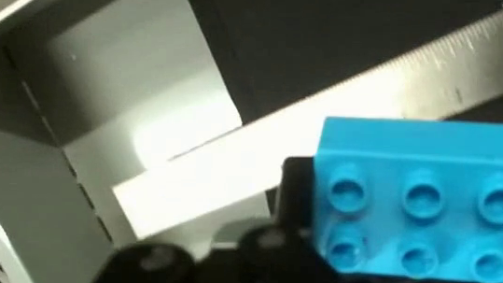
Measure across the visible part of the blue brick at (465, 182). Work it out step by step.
Physical size ≈ 3.6 cm
Edges: (459, 280), (469, 123)
Apparent size = √((469 − 459)² + (280 − 123)²) = 157 px
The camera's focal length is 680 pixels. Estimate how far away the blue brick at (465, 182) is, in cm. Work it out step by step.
Distance = focal length × physical size ÷ apparent size = 680 × 3.6 ÷ 157 = 15.6 cm
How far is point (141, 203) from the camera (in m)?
0.318
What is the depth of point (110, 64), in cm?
33.8
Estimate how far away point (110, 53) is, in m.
0.336
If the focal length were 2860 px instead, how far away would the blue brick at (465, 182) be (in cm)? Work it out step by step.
Distance = focal length × physical size ÷ apparent size = 2860 × 3.6 ÷ 157 = 65.6 cm
